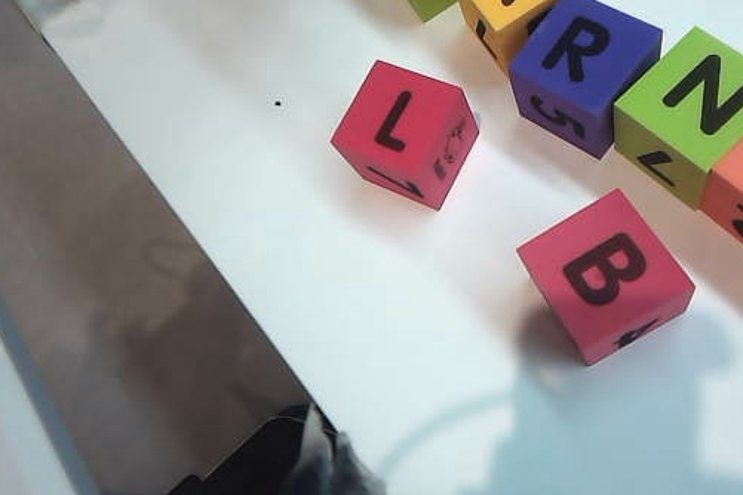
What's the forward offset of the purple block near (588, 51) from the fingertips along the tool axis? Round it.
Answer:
24 cm
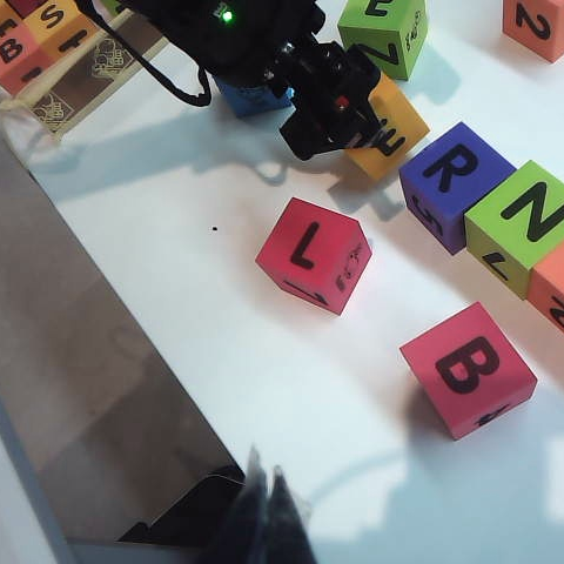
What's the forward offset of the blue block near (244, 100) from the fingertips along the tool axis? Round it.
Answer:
39 cm
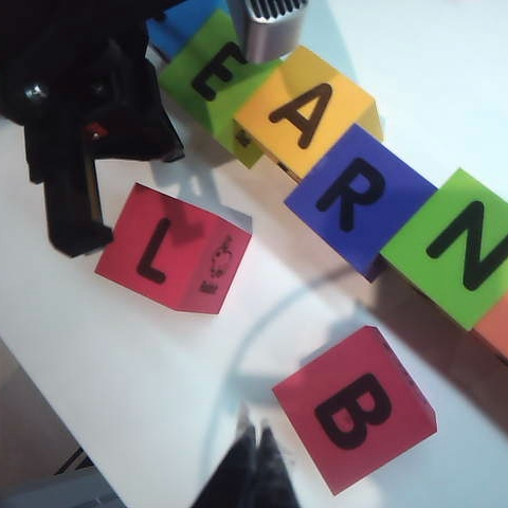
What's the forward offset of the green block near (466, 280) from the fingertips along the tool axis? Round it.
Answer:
10 cm
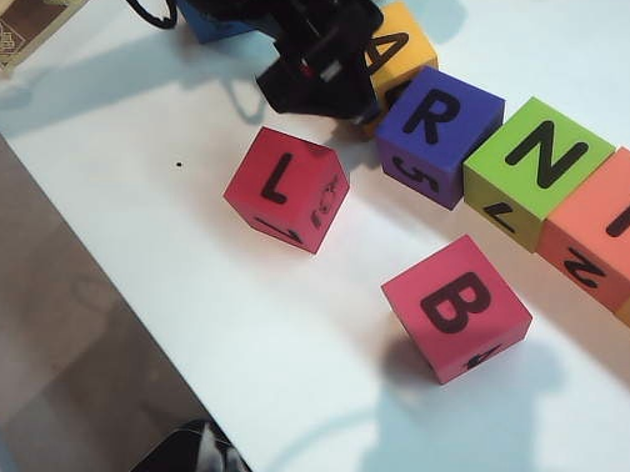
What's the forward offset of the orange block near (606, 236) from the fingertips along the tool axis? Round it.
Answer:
17 cm
